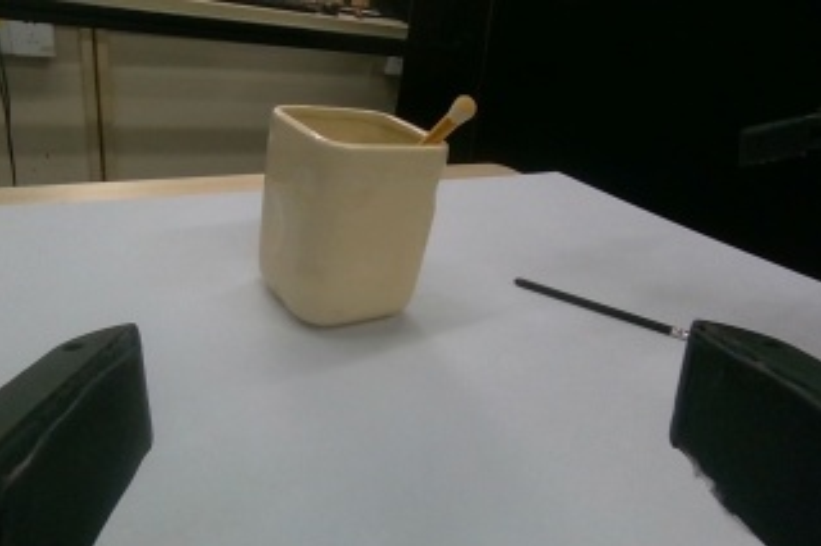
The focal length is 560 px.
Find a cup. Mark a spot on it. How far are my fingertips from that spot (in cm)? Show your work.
Where the fingertips would meet: pixel (402, 344), depth ≈ 11.4 cm
Cup: pixel (352, 175), depth ≈ 27.4 cm
Ahead = object depth − fingertip depth = 27.4 − 11.4 = 16.0 cm
Right of the fingertips ≈ -1.1 cm
Down from the fingertips ≈ -7.3 cm
Straight-line distance = √(ahead² + right² + down²) = √(16.0² + (-1.1)² + (-7.3)²) = 17.6 cm
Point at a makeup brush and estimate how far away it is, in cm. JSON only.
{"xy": [460, 111], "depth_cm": 29.2}
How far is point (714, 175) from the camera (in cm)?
103.6
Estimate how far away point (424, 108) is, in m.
1.498
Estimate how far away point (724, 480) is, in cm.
8.0
